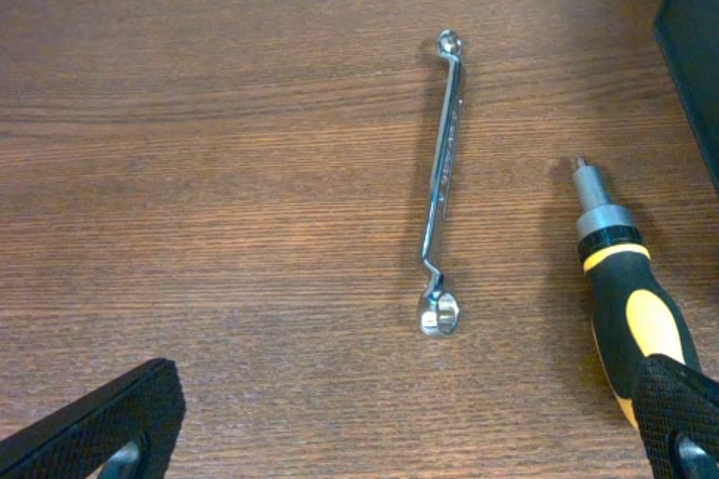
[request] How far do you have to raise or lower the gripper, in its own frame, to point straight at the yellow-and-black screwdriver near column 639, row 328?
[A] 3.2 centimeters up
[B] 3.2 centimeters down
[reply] [B]
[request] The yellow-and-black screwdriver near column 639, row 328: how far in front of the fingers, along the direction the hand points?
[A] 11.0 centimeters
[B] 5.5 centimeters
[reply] [B]
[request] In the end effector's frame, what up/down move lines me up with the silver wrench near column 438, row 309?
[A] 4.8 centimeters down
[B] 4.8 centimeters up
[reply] [A]
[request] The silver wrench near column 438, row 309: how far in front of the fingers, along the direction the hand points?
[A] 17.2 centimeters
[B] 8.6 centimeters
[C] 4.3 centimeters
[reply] [B]
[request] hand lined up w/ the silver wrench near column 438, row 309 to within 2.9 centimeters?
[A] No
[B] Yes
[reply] [A]
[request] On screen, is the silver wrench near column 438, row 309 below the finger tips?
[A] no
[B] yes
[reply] [A]
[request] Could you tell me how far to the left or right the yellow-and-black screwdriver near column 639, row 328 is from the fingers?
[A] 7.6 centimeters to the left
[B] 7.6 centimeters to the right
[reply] [B]
